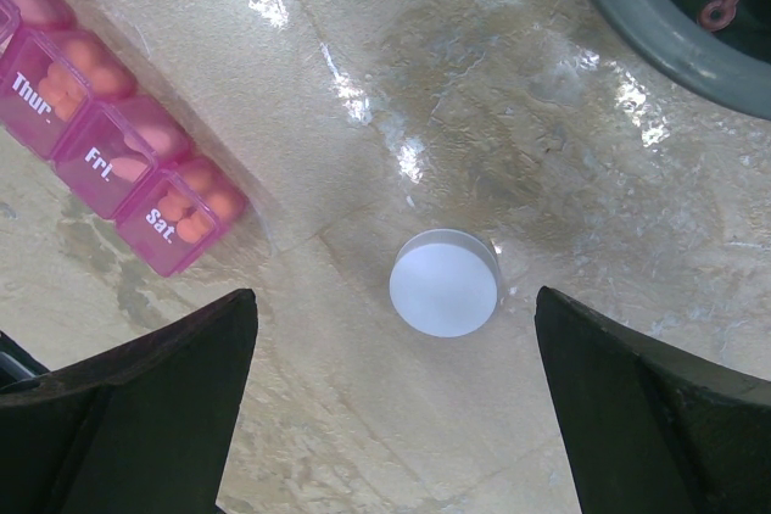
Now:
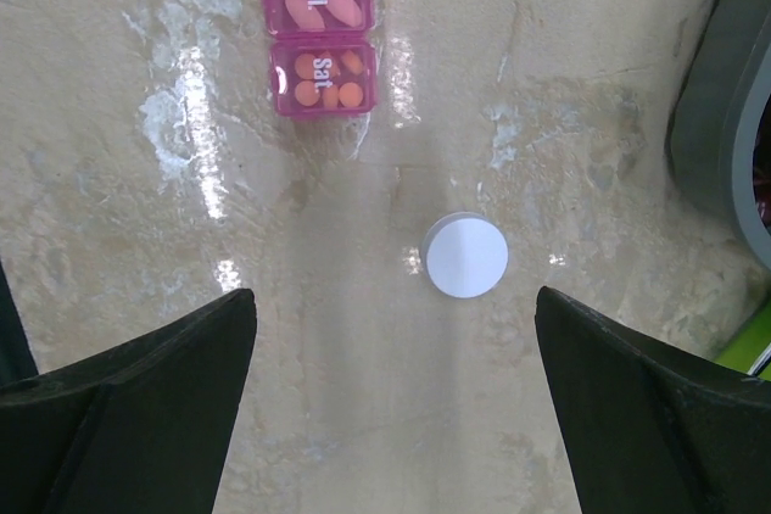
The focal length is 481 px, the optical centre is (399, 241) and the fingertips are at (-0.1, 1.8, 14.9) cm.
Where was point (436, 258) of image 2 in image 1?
[409, 308]
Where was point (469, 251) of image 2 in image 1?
[439, 280]
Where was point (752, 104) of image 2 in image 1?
out of view
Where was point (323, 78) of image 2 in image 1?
[164, 228]
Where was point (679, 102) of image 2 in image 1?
out of view
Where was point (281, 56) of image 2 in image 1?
[130, 231]
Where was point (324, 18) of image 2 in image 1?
[121, 183]
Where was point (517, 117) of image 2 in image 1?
[391, 101]
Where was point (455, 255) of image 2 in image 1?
[426, 293]
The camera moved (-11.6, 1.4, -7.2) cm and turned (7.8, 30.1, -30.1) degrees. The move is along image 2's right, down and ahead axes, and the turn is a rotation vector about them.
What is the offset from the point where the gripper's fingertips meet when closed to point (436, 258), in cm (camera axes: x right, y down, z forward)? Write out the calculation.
In image 1: (409, 308)
Lens distortion: small
Corrected for the turn = (409, 308) rotated by (-7.8, -30.1, 30.1) degrees = (77, 312)
Disparity in x = 77 - 436 = -359 px
Pixels from centre = 77 - 399 = -322 px
Depth = (focal length × move right - pixels from centre × move ahead) / disparity = (481 × (-11.6) - (-322) × (-7.2)) / (-359) = (-5579.6 - 2318.4) / (-359) = -7898 / (-359) = 22.0 cm
Right of the camera = (x - centre x) × depth / focal length = (436 - 399) × 22.0 / 481 = 1.7 cm
Down from the camera = (y - centre y) × depth / focal length = (258 - 241) × 22.0 / 481 = 0.8 cm
Offset = (right, down, depth) - fingertips = (1.7, 0.8, 22.0) - (-0.1, 1.8, 14.9) = (1.8, -1.0, 7.1) cm
Is that point where the fingertips would close? no
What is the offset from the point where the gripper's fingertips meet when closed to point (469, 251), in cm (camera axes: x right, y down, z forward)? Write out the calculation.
In image 1: (439, 280)
Lens distortion: small
Corrected for the turn = (439, 280) rotated by (-7.8, -30.1, 30.1) degrees = (132, 298)
Disparity in x = 132 - 469 = -337 px
Pixels from centre = 132 - 399 = -267 px
Depth = (focal length × move right - pixels from centre × move ahead) / disparity = (481 × (-11.6) - (-267) × (-7.2)) / (-337) = (-5579.6 - 1922.4) / (-337) = -7502 / (-337) = 22.3 cm
Right of the camera = (x - centre x) × depth / focal length = (469 - 399) × 22.3 / 481 = 3.2 cm
Down from the camera = (y - centre y) × depth / focal length = (251 - 241) × 22.3 / 481 = 0.5 cm
Offset = (right, down, depth) - fingertips = (3.2, 0.5, 22.3) - (-0.1, 1.8, 14.9) = (3.3, -1.3, 7.4) cm
Is that point where the fingertips would close? no
